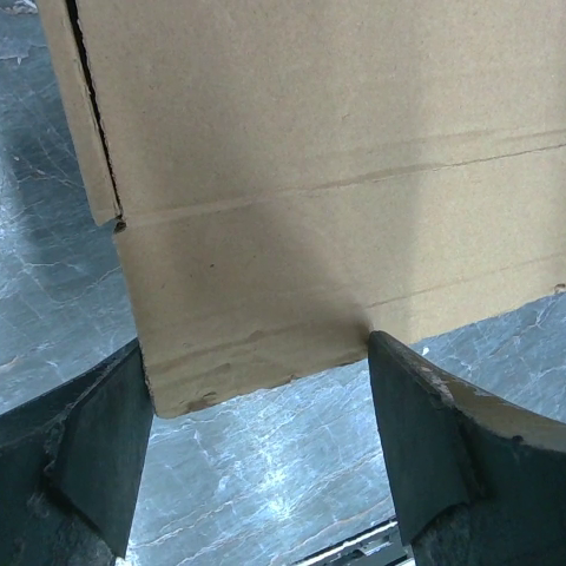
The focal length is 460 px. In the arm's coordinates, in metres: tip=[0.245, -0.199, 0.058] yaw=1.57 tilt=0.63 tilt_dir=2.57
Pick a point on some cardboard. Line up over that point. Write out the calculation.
Cardboard: pixel (335, 170)
Spot straight below the gripper: (258, 341)
Gap right in the image ≈ 0.015 m
Gap up in the image ≈ 0.055 m
Image right, in the arm's axes = (cos(yaw), sin(yaw)) = (cos(1.57), sin(1.57)) = (0.001, 1.000)
Image up, in the arm's axes = (-sin(yaw), cos(yaw)) = (-1.000, 0.001)
Move = gap right × image right + gap up × image up = 0.015 × (0.001, 1.000) + 0.055 × (-1.000, 0.001) = (-0.055, 0.015) m
Target = tip + move = (0.245, -0.199) + (-0.055, 0.015) = (0.190, -0.184) m
Length of the move = √((-0.055)² + 0.015²) = 0.057 m
Lined up to begin with (within 0.02 m)? 0.057 ≥ 0.02, so no
